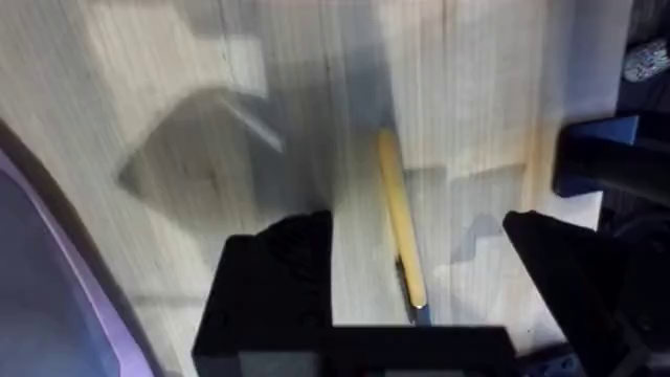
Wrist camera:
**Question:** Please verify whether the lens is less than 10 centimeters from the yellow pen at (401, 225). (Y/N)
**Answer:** N

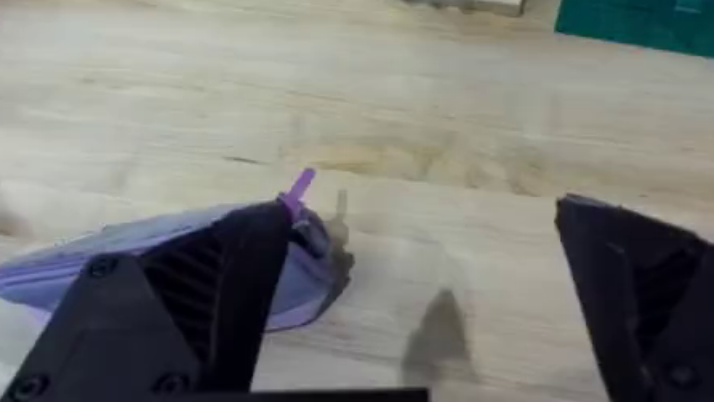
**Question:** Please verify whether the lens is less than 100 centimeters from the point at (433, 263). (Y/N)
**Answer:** Y

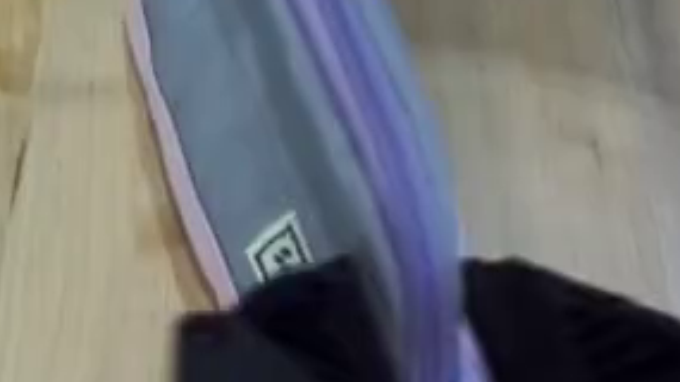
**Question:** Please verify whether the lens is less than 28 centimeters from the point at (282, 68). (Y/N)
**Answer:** Y

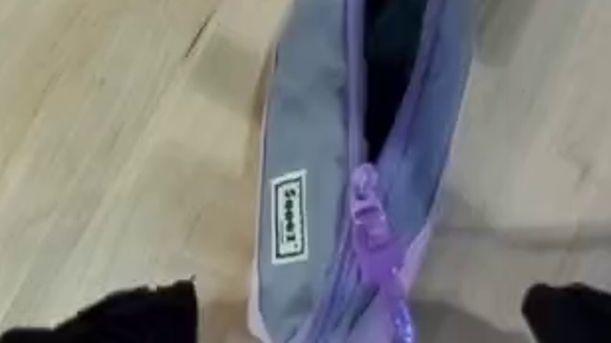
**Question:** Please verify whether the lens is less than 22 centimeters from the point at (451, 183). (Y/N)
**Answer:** N

